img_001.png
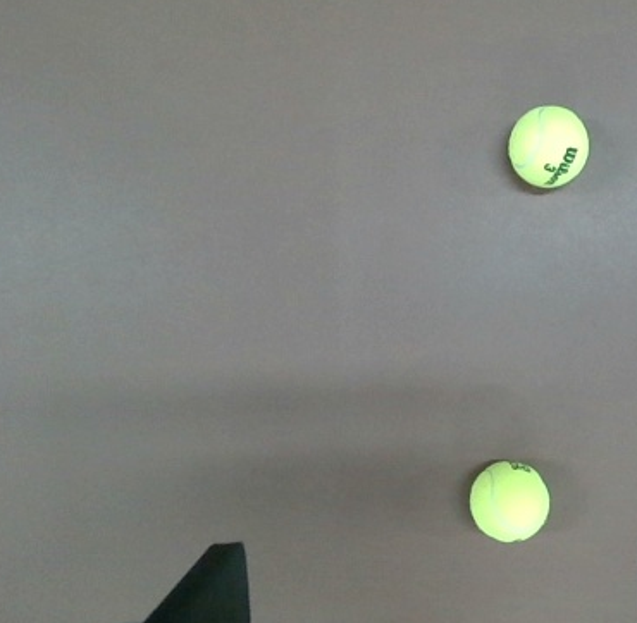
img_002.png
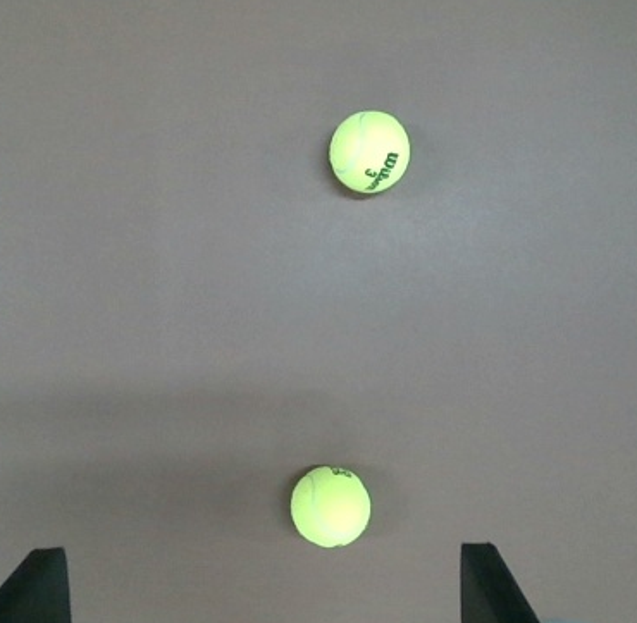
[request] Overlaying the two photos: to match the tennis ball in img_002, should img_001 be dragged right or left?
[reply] left
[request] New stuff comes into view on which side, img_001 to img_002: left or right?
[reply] right
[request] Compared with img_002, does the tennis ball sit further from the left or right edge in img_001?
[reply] left
